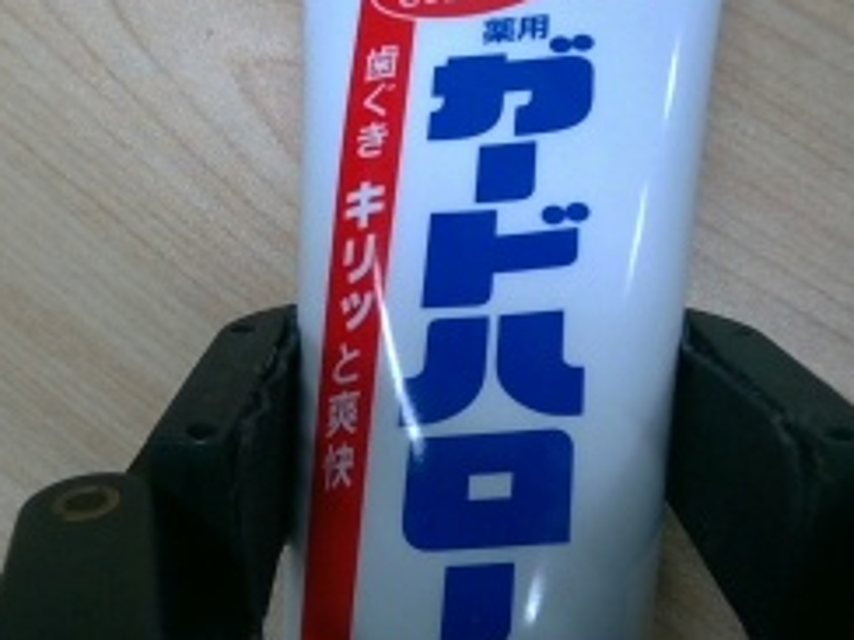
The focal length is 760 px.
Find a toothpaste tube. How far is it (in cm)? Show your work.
Location: (512, 40)
Endpoints: (304, 323), (678, 332)
Size in pixels = √((678 − 304)² + (332 − 323)²) = 374 px
Real size ≈ 3.9 cm
Depth = focal length × real size ÷ size in pixels = 760 × 3.9 ÷ 374 = 7.9 cm
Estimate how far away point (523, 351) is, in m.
0.07
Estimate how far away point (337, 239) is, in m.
0.08
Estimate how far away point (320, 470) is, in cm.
7.6
